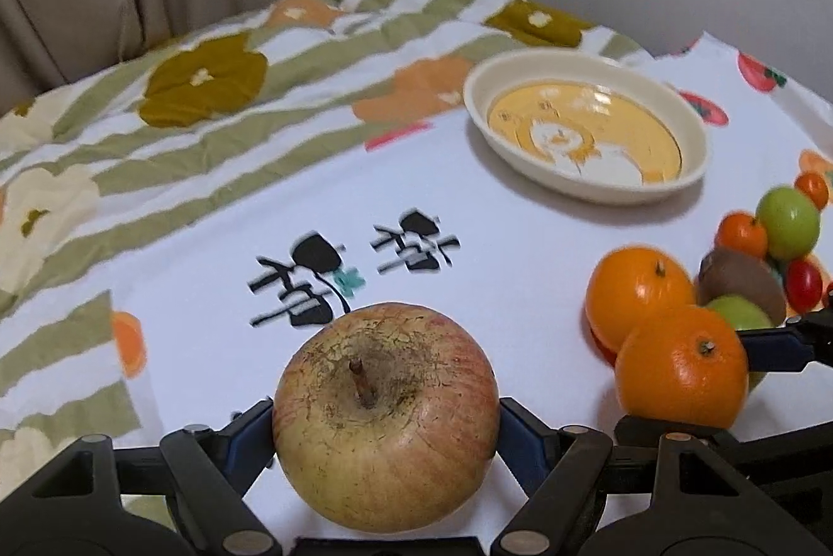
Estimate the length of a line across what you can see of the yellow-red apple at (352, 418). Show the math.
True size ≈ 6.3 cm
Opposite edges: (273, 418), (499, 418)
Apparent size = 499 − 273 = 226 px
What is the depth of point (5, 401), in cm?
46.1
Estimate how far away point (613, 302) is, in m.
0.207
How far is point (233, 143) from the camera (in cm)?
68.3
